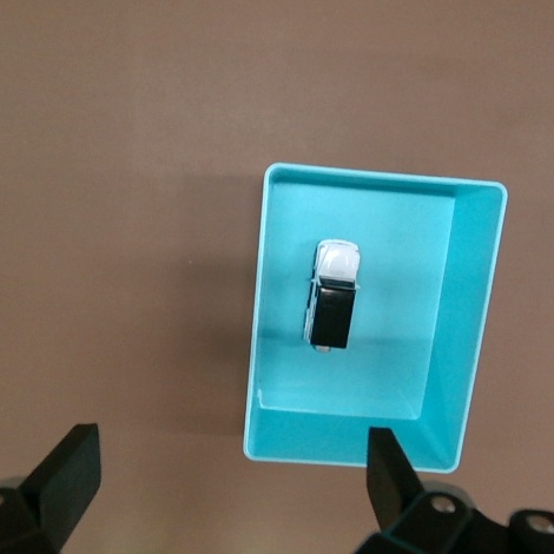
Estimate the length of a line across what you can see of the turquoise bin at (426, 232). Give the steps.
Actual size ≈ 25.8 cm
Opposite edges: (255, 310), (482, 330)
Size in pixels = √((482 − 255)² + (330 − 310)²) = 228 px
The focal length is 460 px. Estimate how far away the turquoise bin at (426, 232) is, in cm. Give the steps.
Depth = focal length × actual size / size in pixels = 460 × 25.8 / 228 = 52.1 cm
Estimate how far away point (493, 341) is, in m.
0.579
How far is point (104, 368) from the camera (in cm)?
58.4
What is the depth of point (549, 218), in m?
0.550
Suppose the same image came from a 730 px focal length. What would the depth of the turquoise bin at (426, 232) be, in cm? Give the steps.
Depth = focal length × actual size / size in pixels = 730 × 25.8 / 228 = 82.6 cm
